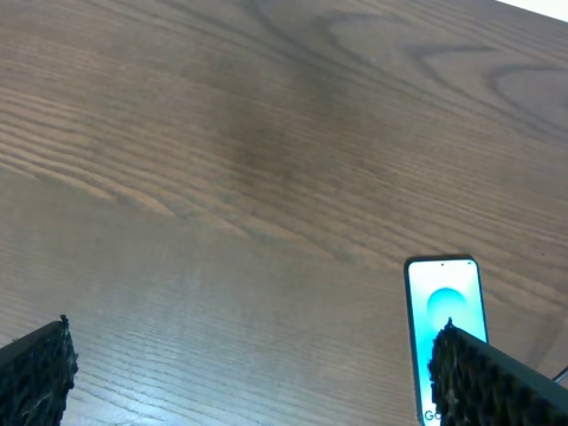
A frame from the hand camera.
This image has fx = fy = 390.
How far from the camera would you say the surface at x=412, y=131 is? The camera is 0.425 meters from the surface at x=412, y=131.
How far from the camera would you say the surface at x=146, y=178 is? The camera is 0.368 meters from the surface at x=146, y=178.
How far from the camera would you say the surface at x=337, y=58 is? The camera is 0.426 meters from the surface at x=337, y=58.
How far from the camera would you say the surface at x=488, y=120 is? The camera is 0.443 meters from the surface at x=488, y=120.
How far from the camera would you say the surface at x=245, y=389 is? The camera is 0.349 meters from the surface at x=245, y=389.
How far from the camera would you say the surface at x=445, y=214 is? The camera is 0.413 meters from the surface at x=445, y=214.
